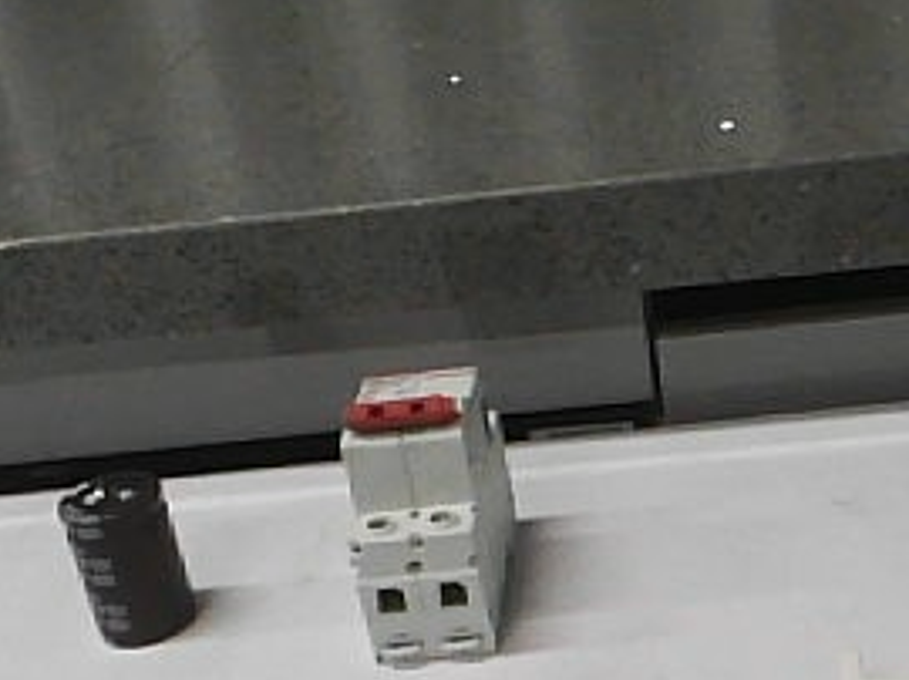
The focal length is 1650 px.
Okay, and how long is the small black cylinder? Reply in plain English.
Around 2.1 inches, longest side.

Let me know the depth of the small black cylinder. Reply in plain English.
Around 19.3 inches.

